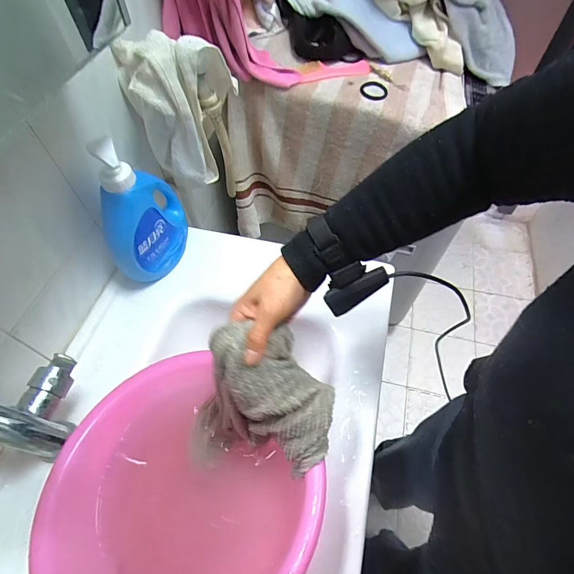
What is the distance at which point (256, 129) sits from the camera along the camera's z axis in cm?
76.6

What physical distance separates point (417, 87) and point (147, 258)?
2.175 ft

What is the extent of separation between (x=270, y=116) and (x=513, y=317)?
1.35 metres

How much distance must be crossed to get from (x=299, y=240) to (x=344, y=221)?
50 mm

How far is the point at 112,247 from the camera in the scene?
20.59 inches

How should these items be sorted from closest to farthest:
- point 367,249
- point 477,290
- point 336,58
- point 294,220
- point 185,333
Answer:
point 367,249
point 185,333
point 336,58
point 294,220
point 477,290

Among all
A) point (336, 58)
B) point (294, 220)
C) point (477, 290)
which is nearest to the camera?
point (336, 58)

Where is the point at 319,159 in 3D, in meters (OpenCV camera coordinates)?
(0.071, -0.284, 0.781)

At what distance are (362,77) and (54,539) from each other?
2.925 ft

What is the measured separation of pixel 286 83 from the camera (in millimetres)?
676

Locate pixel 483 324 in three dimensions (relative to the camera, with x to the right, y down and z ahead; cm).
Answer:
(79.6, 15.1, 142.4)

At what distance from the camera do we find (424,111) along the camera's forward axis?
70.0 cm

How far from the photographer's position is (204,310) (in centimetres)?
61.7

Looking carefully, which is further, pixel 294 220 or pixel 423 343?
pixel 423 343

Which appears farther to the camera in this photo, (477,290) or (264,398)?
(477,290)

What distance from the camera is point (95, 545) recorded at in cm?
41.9

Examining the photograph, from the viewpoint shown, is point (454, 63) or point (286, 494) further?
point (454, 63)

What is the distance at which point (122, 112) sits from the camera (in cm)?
56.3

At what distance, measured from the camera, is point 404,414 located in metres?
1.27

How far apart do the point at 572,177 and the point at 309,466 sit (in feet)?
1.19

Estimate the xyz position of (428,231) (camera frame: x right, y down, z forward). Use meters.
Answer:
(0.143, -0.056, 0.354)

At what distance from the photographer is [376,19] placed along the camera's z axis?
743mm

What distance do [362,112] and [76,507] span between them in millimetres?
769
